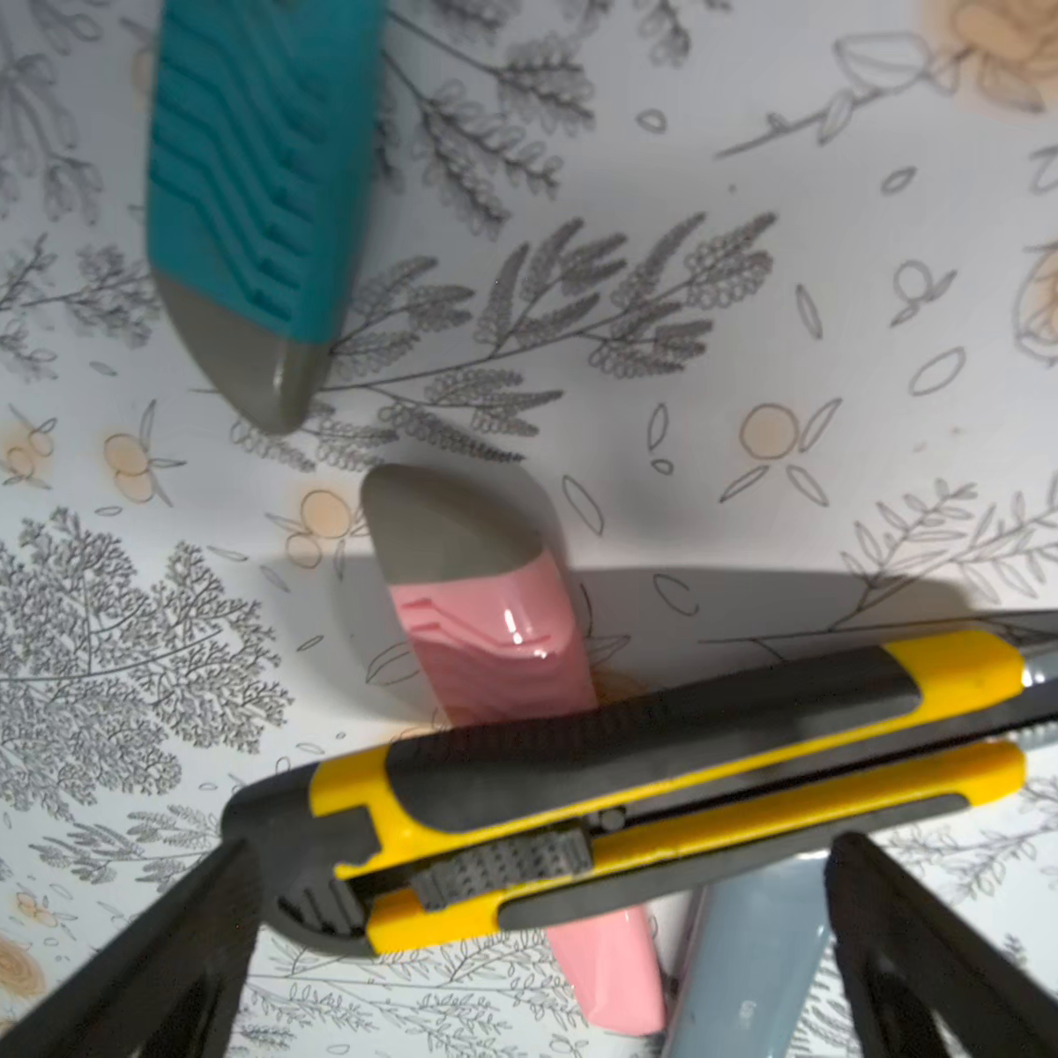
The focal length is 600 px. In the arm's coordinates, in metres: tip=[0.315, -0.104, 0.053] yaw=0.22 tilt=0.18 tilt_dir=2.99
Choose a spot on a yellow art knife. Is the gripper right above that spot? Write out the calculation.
Yellow art knife: at (671, 779)
Going straight down, the gripper lands at: (542, 830)
Gap right in the picture: about 0.021 m
Gap up in the picture: about 0.010 m
Picture right, in the arm's axes = (cos(yaw), sin(yaw)) = (cos(0.22), sin(0.22)) = (0.976, 0.218)
Picture up, in the arm's axes = (-sin(yaw), cos(yaw)) = (-0.218, 0.976)
Move = gap right * picture right + gap up * picture up = 0.021 * (0.976, 0.218) + 0.010 * (-0.218, 0.976) = (0.018, 0.014) m
Target = tip + move = (0.315, -0.104) + (0.018, 0.014) = (0.333, -0.090) m
Distance to move = sqrt(0.018^2 + 0.014^2) = 0.023 m
Lined up (within 0.02 m)? 0.023 >= 0.02, so no
